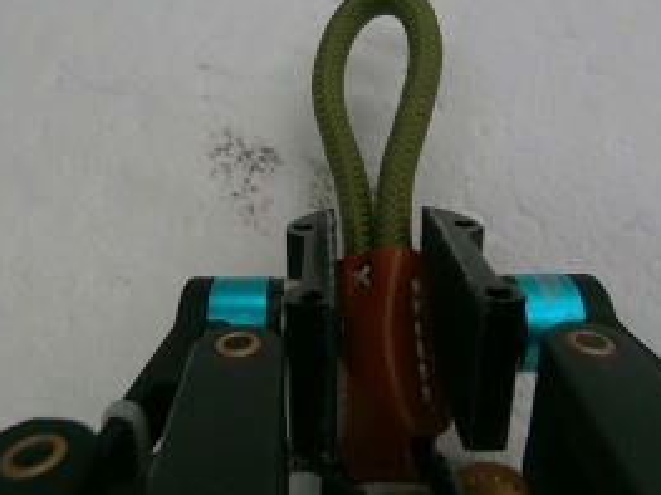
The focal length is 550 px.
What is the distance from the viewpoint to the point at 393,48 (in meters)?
0.146

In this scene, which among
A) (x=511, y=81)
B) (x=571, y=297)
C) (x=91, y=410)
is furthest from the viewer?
(x=511, y=81)

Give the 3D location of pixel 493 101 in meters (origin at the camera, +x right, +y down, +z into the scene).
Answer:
(0.041, -0.037, 0.136)

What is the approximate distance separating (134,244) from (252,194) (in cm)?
3.1

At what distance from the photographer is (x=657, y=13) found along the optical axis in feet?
0.462

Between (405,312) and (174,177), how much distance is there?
7.6 centimetres

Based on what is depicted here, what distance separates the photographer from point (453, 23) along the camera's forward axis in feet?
0.481

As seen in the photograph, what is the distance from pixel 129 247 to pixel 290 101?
55 mm

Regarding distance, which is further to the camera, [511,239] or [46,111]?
[46,111]

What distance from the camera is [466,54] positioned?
0.143 metres

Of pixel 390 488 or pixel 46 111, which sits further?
pixel 46 111

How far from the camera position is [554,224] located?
123 millimetres

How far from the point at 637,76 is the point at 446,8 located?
5.2 cm

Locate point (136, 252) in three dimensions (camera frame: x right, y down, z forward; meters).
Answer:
(-0.047, 0.001, 0.131)

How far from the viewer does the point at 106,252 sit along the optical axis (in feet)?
0.434

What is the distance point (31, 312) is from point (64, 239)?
0.019 meters

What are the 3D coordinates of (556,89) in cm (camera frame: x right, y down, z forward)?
(5.6, -4.0, 13.6)

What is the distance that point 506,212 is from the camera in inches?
4.92

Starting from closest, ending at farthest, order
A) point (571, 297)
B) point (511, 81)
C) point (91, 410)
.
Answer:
point (571, 297) → point (91, 410) → point (511, 81)

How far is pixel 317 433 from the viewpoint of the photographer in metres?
0.082

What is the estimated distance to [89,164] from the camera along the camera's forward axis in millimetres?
143

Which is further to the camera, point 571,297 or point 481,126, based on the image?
point 481,126

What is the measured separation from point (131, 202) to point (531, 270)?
0.097m
